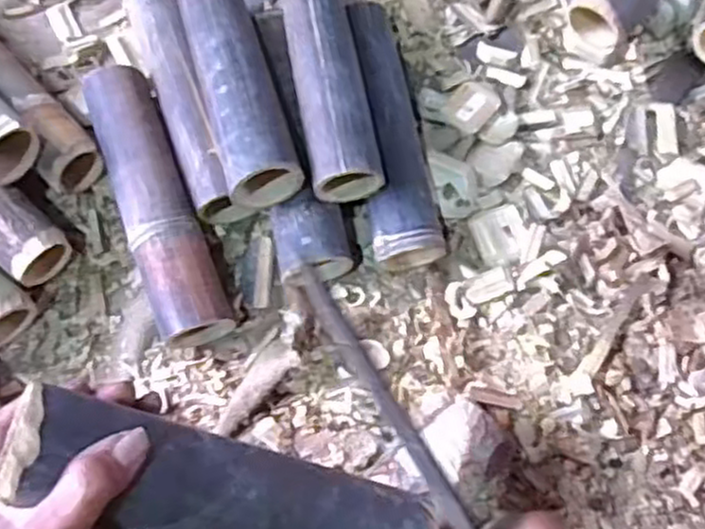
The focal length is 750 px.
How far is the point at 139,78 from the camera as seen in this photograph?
668mm

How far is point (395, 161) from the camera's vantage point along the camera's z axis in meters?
0.640

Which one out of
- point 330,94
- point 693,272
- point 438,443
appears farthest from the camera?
point 693,272

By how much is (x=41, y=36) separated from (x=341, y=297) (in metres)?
0.422

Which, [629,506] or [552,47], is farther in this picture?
[552,47]

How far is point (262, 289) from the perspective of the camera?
649 mm

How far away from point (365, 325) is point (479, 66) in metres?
0.289

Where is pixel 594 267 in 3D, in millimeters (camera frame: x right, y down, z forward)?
(212, 0, 664)

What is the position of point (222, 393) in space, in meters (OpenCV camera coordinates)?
(-0.106, 0.102, 0.625)

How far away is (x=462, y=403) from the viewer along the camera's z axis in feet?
1.842

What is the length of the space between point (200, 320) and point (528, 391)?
0.895 feet

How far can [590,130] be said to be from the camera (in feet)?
2.331

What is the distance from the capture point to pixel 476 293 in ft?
2.142

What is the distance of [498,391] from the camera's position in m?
0.632

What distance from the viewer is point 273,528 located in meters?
0.440

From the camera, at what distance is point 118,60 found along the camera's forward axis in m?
0.723

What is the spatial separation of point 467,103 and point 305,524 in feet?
1.384

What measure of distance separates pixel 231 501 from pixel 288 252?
23.8 centimetres

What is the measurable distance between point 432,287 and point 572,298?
0.389 ft

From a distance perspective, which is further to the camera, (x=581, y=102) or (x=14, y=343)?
(x=581, y=102)

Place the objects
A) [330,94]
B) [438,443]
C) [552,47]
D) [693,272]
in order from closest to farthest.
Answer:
[438,443]
[330,94]
[693,272]
[552,47]

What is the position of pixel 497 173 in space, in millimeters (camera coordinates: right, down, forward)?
(135, -87, 694)
